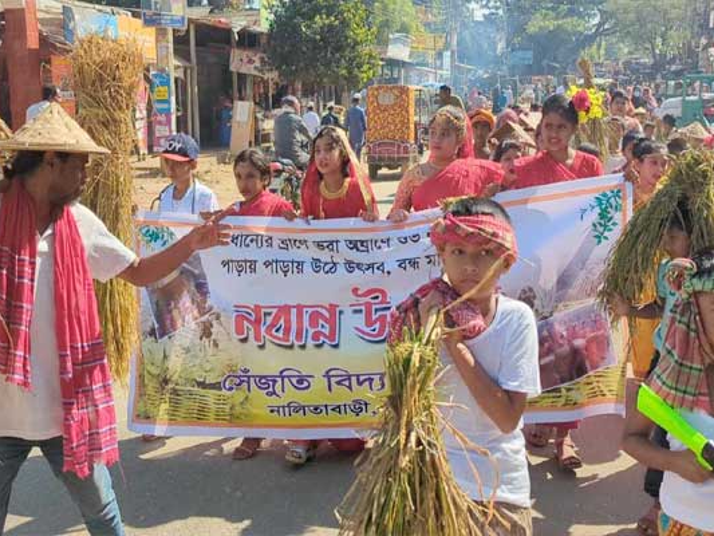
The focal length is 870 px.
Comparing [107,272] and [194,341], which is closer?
[107,272]

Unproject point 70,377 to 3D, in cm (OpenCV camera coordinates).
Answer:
(-91, 35, 275)

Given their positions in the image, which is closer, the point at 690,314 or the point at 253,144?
the point at 690,314

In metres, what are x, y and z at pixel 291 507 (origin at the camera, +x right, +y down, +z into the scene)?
(-0.31, 1.14, 4.16)

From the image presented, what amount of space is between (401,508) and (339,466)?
2.67 meters

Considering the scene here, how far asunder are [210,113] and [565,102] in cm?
2420

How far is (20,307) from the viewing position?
269cm

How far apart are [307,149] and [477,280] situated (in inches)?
412

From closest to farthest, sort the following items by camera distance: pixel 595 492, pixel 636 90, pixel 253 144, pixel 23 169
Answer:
pixel 23 169, pixel 595 492, pixel 253 144, pixel 636 90

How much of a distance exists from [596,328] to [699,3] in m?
79.3

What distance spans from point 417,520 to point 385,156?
17.3 m

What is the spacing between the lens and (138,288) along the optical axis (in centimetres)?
466

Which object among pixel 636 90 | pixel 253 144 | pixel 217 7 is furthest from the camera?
pixel 217 7

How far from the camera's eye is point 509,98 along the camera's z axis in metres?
32.9

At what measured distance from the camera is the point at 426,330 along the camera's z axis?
81.9 inches

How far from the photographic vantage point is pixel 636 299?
390 cm

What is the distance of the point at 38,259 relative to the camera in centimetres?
275

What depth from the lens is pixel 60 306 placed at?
9.00 ft

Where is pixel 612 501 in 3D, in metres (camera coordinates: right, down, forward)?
(1.23, 1.12, 4.22)

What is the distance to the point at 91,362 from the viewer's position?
9.28 feet

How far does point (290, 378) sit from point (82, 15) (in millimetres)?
14311

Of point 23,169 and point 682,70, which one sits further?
point 682,70

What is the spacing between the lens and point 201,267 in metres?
4.55
